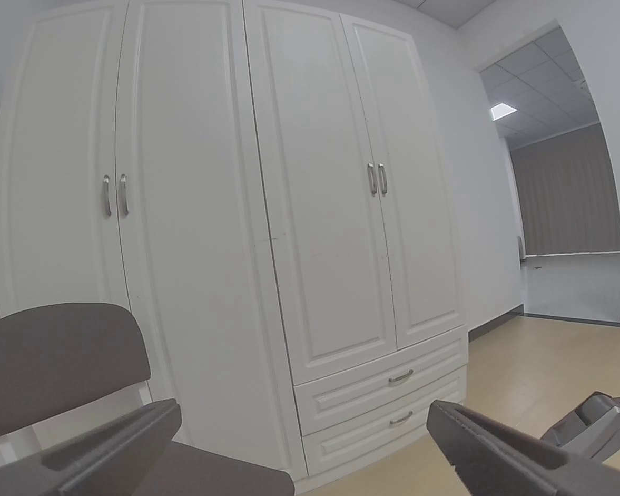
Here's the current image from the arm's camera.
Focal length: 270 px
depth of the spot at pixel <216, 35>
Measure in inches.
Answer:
Approx. 29.2 inches
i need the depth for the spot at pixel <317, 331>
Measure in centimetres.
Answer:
Approx. 79.8 centimetres
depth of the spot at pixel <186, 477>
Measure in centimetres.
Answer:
Approx. 38.6 centimetres
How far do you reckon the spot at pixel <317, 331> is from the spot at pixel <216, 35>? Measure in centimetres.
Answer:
Approx. 100.3 centimetres
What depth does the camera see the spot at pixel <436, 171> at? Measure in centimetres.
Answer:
Approx. 104.9 centimetres
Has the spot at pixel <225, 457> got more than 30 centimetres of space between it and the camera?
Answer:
Yep
